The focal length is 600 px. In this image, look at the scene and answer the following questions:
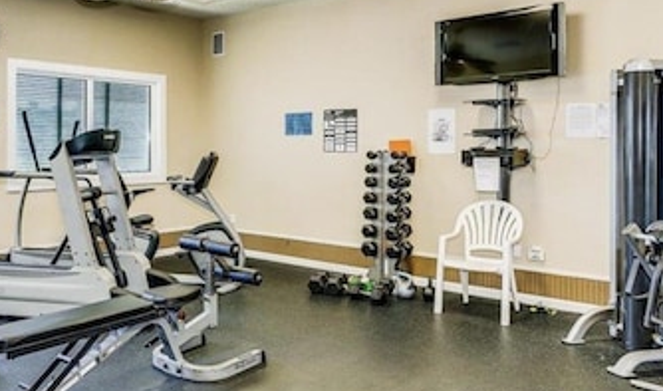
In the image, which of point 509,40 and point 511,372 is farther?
point 509,40

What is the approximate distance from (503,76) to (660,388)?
8.13 ft

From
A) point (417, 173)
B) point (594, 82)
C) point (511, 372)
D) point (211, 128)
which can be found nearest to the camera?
point (511, 372)

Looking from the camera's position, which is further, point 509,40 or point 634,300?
point 509,40

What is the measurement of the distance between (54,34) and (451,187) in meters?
4.15

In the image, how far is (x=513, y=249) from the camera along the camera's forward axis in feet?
17.2

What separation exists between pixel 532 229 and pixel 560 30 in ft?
5.25

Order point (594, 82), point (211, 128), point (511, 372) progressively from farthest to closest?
point (211, 128) > point (594, 82) > point (511, 372)

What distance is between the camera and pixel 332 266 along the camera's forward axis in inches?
253

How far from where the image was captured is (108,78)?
626 centimetres

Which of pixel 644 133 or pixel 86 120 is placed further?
pixel 86 120

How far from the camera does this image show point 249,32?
6.89 metres

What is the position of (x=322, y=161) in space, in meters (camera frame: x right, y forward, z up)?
(-0.12, 6.45, 0.37)

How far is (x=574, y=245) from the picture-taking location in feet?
16.7

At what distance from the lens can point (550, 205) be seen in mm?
5178

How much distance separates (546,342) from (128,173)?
14.9ft

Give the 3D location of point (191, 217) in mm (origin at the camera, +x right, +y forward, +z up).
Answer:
(-1714, 7255, -260)

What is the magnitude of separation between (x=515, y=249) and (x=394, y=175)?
116 cm

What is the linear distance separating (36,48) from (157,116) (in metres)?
1.68

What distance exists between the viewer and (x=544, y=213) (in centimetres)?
521

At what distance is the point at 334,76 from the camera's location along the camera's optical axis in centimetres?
628

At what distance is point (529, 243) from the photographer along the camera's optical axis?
5.29 meters

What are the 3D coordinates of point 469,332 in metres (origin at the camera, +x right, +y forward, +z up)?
(0.94, 4.57, -0.94)
